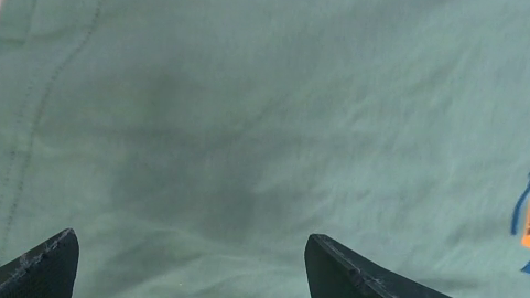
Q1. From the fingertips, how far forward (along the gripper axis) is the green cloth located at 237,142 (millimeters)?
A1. 54

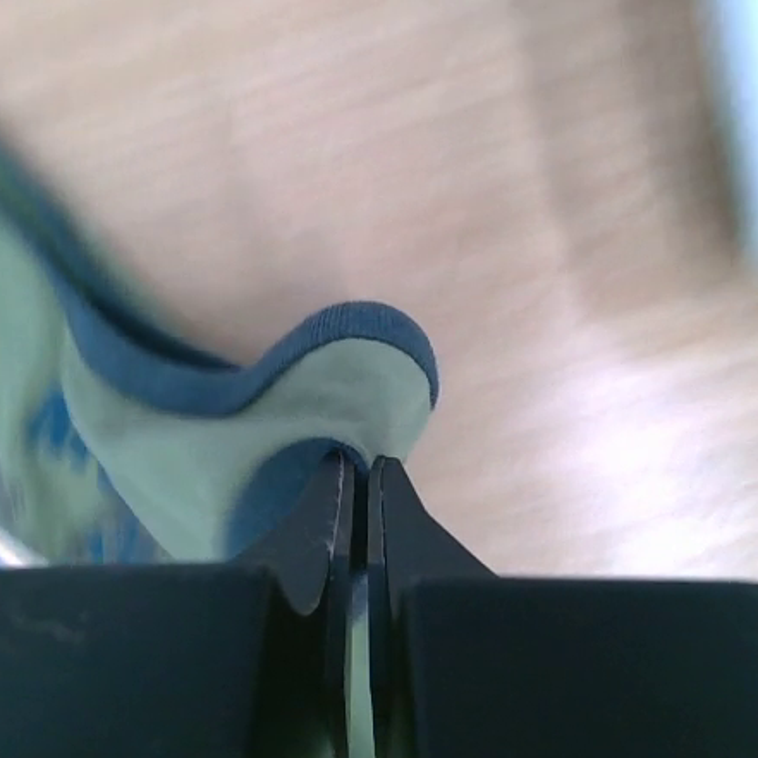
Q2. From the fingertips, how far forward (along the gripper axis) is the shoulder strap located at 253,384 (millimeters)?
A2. 39

